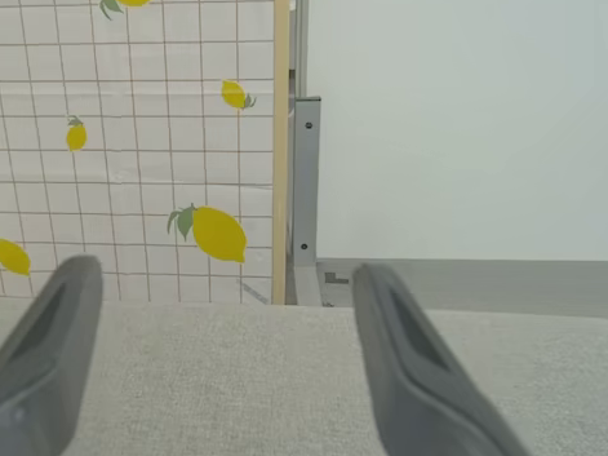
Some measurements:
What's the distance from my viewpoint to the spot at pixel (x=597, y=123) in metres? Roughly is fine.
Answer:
1.08
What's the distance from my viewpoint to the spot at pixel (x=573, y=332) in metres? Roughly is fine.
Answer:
0.46
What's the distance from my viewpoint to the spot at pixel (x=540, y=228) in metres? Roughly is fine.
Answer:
1.15
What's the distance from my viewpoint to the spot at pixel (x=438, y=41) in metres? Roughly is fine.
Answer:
1.02
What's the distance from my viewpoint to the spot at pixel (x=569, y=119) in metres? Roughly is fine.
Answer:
1.08
